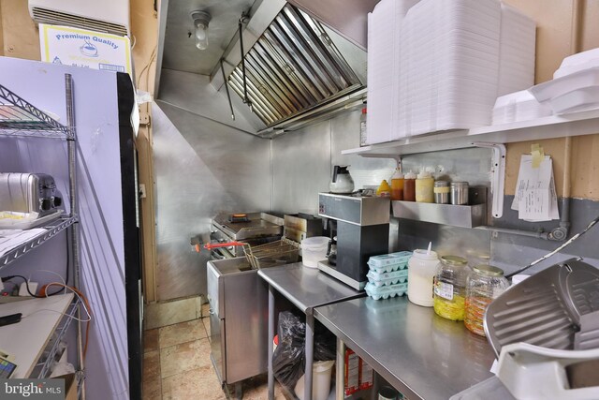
1. Am I right that the black plastic bag near 297,348 is wider than 0.1 m?
(A) No
(B) Yes
B
2. Am I right that the coffee maker is wider than 0.56 m?
(A) No
(B) Yes
A
3. Am I right that the handwritten note on wall is wider than 0.2 m?
(A) No
(B) Yes
A
4. Am I right that the fry basket near 266,252 is wider than 0.08 m?
(A) No
(B) Yes
B
5. How big is the handwritten note on wall along its longest side? Report lengths in meters. Roughly is fine.
0.2 m.
